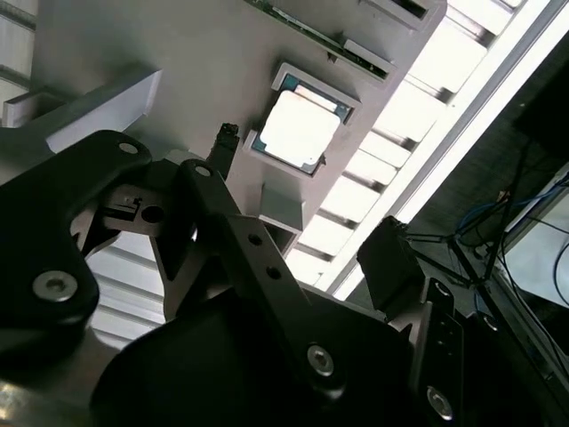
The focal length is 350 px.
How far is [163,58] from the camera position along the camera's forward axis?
0.222m

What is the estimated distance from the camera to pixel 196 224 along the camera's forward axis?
97 millimetres

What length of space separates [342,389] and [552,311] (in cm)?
185.6

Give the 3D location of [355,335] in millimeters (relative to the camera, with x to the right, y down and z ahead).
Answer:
(17, 29, 82)

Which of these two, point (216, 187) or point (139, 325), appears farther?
point (139, 325)

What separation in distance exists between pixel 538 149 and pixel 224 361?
1.364 meters

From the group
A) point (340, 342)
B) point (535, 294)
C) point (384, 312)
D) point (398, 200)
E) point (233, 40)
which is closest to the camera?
point (340, 342)

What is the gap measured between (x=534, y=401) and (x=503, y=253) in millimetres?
1308

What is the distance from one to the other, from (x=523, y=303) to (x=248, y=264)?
1.216 meters

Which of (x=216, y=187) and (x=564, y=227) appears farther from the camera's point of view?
(x=564, y=227)

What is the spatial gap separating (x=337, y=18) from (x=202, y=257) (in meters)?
0.179

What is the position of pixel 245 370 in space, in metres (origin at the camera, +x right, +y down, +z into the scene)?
(-0.007, 0.029, 0.063)

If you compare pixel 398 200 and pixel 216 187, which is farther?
pixel 398 200

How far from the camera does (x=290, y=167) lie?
0.814 ft

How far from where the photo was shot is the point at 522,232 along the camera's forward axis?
1147 mm

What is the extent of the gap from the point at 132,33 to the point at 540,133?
4.169ft

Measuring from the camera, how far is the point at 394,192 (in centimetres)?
28.0

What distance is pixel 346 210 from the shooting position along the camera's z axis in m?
0.289

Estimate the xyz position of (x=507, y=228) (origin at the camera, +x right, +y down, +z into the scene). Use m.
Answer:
(0.655, 0.048, 1.021)

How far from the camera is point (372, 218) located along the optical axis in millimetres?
293

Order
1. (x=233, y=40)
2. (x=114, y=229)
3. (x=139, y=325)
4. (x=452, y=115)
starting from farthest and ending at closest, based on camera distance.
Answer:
(x=139, y=325), (x=452, y=115), (x=233, y=40), (x=114, y=229)

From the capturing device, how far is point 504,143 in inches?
44.36

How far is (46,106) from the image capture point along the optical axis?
0.748ft
